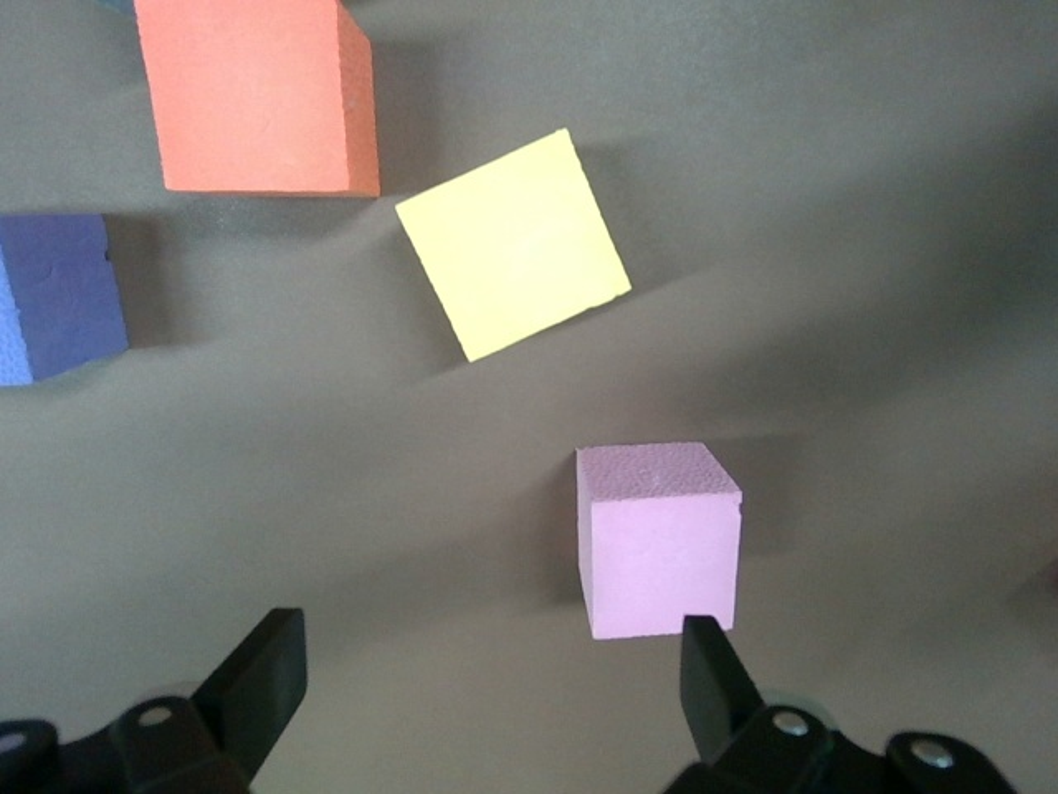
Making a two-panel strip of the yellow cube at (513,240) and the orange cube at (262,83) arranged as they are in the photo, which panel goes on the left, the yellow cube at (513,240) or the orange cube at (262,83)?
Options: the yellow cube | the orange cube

the orange cube

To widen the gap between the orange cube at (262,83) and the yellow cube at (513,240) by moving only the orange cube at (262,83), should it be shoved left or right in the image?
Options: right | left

left

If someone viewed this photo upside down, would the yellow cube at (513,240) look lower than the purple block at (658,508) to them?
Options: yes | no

yes

